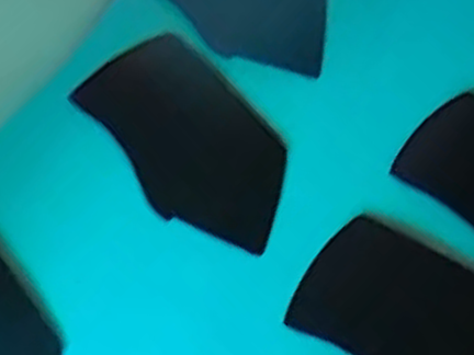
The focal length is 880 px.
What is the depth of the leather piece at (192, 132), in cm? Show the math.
Edge pixels: (93, 72), (263, 252)
Actual span ≈ 13.2 cm
Apparent span = √((263 - 93)² + (252 - 72)²) = 248 px
Distance from the camera = focal length · actual span / apparent span = 880 · 13.2 / 248 = 46.8 cm
